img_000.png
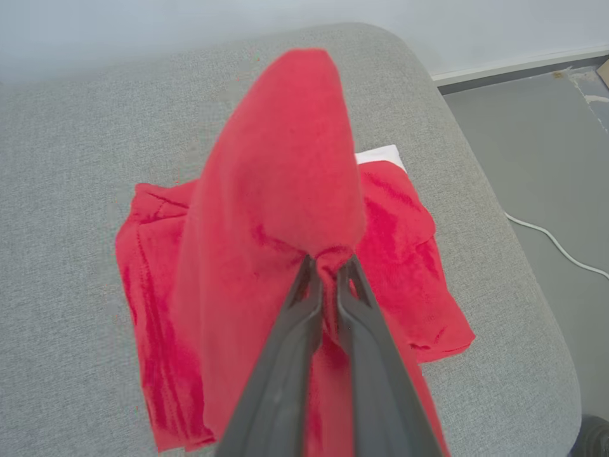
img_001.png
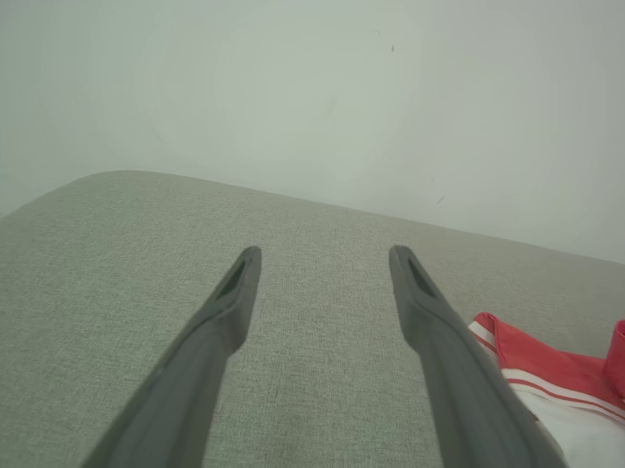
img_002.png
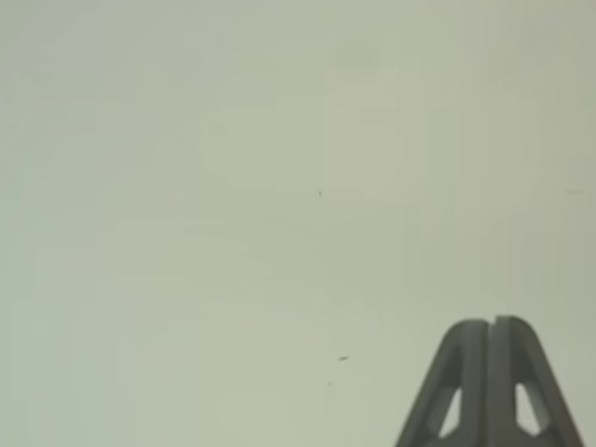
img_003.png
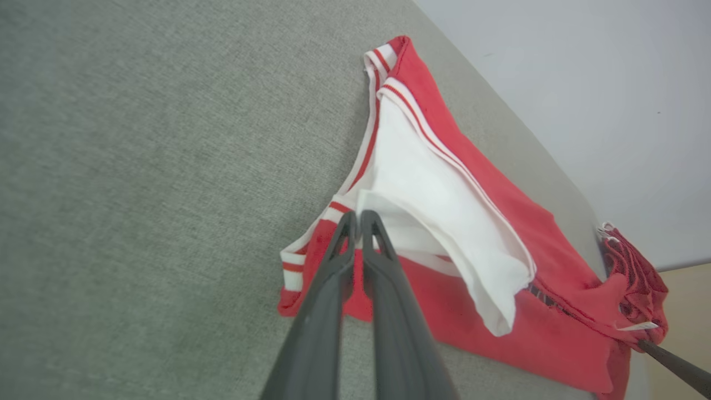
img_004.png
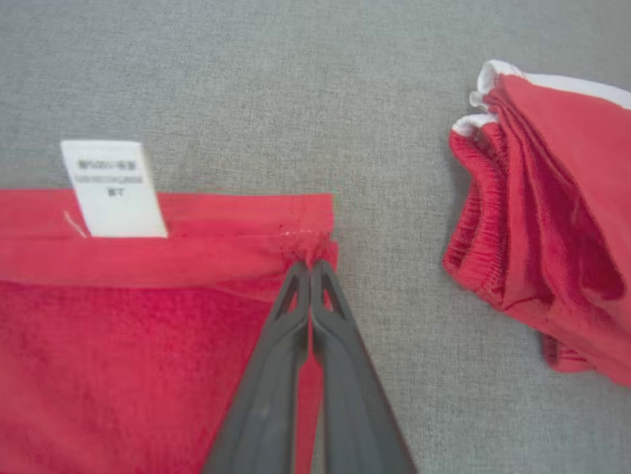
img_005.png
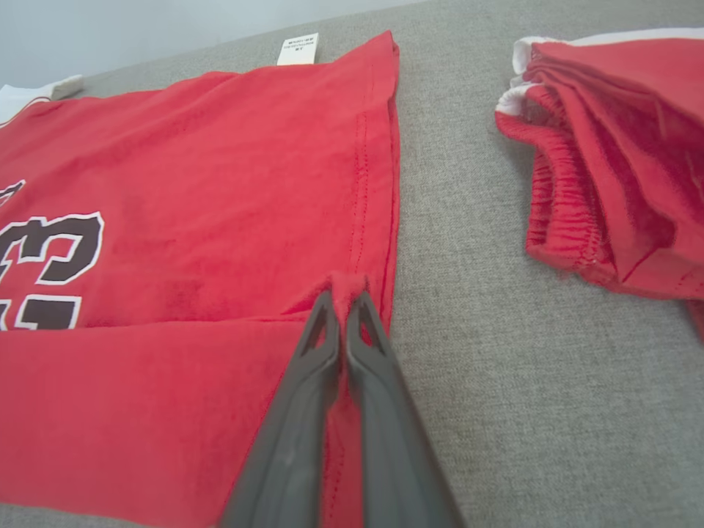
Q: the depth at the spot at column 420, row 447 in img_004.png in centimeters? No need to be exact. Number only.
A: 14
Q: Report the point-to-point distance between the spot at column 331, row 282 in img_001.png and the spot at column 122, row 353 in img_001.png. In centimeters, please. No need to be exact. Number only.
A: 18
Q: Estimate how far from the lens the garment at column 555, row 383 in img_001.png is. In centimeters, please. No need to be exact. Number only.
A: 23
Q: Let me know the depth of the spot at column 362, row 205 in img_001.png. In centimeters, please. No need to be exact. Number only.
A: 68
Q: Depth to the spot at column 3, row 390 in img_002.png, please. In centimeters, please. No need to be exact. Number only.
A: 72
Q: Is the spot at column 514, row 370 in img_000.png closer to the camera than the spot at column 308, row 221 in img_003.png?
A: No.
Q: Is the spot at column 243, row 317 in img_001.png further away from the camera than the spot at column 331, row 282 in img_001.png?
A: No.
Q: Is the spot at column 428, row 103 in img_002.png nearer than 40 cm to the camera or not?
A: No.
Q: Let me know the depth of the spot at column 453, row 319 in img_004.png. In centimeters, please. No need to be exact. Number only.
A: 15
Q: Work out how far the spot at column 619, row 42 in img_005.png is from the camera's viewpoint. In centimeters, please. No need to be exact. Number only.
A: 17
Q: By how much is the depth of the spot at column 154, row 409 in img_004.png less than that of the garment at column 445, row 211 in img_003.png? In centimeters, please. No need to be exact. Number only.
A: 3
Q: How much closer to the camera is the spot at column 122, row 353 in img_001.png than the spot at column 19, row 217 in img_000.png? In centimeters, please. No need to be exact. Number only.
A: 4
